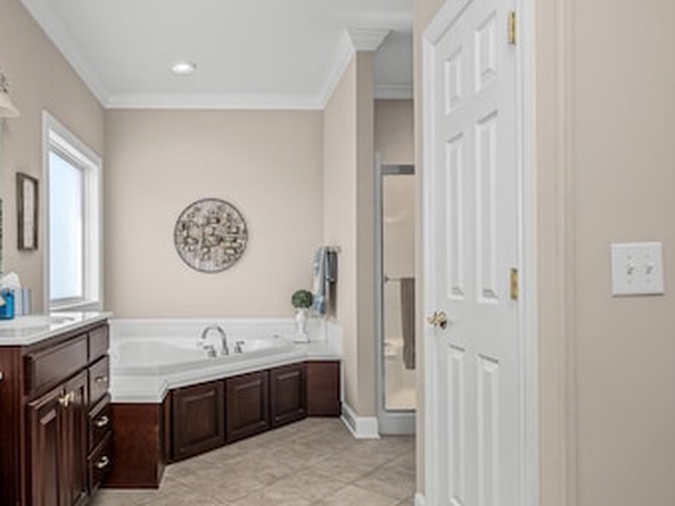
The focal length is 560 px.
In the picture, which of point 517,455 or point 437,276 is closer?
point 517,455

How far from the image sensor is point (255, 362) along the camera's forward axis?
3880mm

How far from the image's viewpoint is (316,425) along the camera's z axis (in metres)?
4.08

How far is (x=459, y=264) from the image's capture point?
2104 millimetres

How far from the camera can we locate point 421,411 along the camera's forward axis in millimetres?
2435

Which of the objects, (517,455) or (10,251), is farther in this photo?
(10,251)

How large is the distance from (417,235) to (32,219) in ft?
7.09

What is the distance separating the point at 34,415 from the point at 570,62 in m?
1.84

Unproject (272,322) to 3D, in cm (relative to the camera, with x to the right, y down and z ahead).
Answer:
(-59, 62, 482)

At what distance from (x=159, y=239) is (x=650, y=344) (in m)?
3.99

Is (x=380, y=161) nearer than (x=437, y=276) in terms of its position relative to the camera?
No

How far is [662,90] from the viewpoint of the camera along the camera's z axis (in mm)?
1516

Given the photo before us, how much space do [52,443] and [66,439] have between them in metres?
0.15

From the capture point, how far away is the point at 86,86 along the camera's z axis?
13.4 ft

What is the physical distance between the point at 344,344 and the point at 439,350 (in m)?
2.07

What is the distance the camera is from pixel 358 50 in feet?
12.8

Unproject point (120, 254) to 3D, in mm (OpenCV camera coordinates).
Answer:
(-1908, 23, 4628)

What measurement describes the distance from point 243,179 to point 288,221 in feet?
1.79

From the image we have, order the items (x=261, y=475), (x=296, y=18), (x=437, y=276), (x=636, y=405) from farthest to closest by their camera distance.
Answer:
(x=296, y=18), (x=261, y=475), (x=437, y=276), (x=636, y=405)

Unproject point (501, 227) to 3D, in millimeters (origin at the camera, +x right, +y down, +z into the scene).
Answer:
(482, -72, 1789)

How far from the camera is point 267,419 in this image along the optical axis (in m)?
3.90

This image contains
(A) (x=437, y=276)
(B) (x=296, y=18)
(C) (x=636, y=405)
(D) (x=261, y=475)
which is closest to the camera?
(C) (x=636, y=405)

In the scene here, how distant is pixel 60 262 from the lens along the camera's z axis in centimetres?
394
